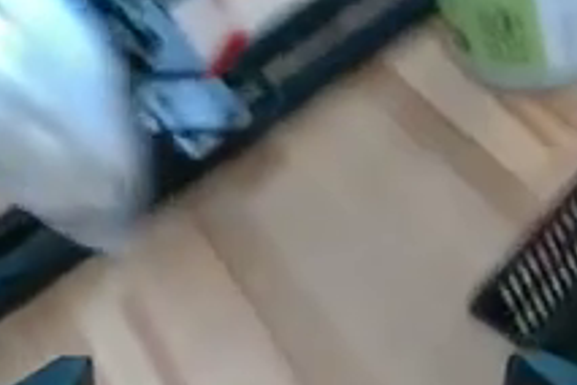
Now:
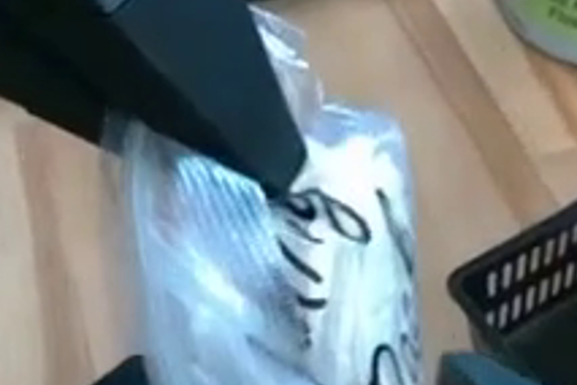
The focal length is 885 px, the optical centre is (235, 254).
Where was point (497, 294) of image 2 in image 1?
[516, 304]
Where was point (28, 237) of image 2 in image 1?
[155, 380]
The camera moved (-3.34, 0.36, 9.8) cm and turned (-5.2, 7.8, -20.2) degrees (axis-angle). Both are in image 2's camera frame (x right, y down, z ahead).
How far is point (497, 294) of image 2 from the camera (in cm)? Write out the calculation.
Match in image 1: (516, 304)
Lens distortion: small
Corrected for the turn = (516, 304) rotated by (5.2, -7.8, 20.2) degrees = (370, 295)
Disparity in x = 370 - 497 = -127 px
Pixels from centre = 370 - 235 = 135 px
Depth = (focal length * move right - pixels from centre * move ahead) / disparity = (885 * (-3.34) - 135 * 9.8) / (-127) = (-2955.9 - 1323) / (-127) = -4278.9 / (-127) = 33.7 cm
